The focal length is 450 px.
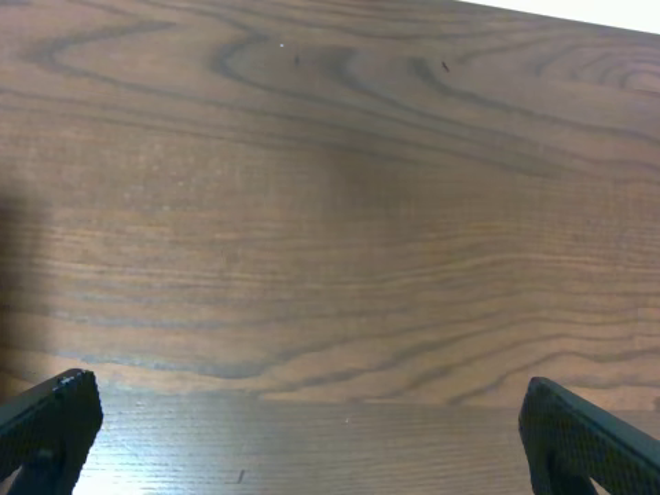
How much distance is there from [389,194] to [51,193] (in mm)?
257

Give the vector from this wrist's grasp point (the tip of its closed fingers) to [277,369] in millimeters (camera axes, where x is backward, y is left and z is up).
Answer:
(-231, 33, -55)

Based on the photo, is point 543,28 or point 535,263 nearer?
point 535,263

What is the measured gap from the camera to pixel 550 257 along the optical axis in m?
0.39

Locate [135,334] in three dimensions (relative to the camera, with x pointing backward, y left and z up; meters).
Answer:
(-0.309, 0.139, -0.062)

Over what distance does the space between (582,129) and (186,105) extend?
1.141ft

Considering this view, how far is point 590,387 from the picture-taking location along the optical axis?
0.37m

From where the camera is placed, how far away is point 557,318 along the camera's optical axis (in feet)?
1.24

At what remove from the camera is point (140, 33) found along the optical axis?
34.5 cm

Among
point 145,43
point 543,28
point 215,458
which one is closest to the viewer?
point 215,458

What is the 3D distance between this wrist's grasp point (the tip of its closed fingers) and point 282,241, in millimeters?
252

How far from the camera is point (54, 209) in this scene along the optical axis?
31.1 cm

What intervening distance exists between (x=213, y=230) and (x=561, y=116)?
32.4 cm

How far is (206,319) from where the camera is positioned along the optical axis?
321 millimetres

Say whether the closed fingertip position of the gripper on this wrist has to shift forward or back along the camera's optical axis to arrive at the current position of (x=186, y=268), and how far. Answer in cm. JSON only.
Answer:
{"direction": "forward", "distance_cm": 22.9}

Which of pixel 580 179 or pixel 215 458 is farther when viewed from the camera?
pixel 580 179

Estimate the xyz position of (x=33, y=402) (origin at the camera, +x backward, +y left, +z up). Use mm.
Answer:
(-72, 50, -26)

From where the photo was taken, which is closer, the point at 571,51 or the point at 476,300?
the point at 476,300

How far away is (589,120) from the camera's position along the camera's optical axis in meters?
0.42

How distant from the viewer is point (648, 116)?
16.98 inches

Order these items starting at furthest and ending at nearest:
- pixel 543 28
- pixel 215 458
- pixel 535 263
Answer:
pixel 543 28 → pixel 535 263 → pixel 215 458

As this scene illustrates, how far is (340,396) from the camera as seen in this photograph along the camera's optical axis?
0.33 meters

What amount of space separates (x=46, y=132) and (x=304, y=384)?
0.27m

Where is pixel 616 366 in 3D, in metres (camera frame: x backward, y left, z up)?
(-0.381, -0.237, -0.098)

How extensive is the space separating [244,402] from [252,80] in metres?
0.25

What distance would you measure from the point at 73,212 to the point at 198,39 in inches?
6.67

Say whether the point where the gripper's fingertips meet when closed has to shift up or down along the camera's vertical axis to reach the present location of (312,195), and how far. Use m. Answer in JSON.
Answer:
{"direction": "up", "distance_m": 0.075}
